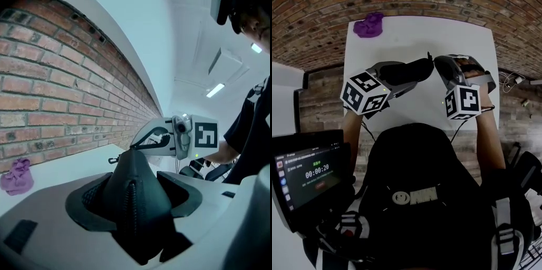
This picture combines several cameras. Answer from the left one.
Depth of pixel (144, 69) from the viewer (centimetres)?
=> 49.2
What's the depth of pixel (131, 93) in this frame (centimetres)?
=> 73.3
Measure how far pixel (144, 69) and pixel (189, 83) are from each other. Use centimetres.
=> 299.1
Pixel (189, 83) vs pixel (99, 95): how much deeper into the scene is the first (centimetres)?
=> 184.4
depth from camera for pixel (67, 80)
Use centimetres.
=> 23.8
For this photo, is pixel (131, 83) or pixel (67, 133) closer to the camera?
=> pixel (67, 133)
